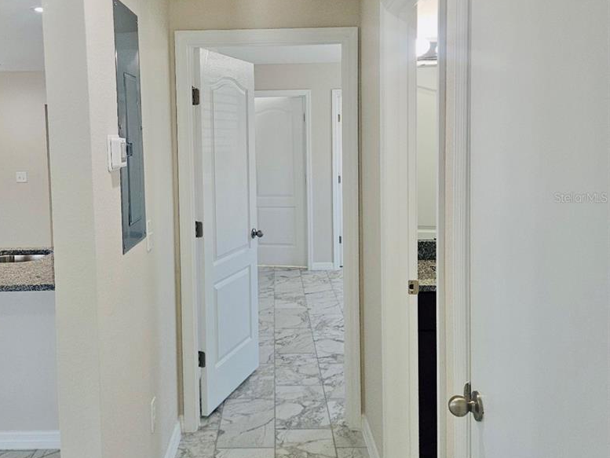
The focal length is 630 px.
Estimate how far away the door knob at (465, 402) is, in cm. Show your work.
Endpoints: (467, 382), (480, 422)
True size ≈ 9.4 cm
Apparent size = √((480 - 467)² + (422 - 382)²) = 42 px
Depth = focal length · true size / apparent size = 630 · 9.4 / 42 = 141.0 cm
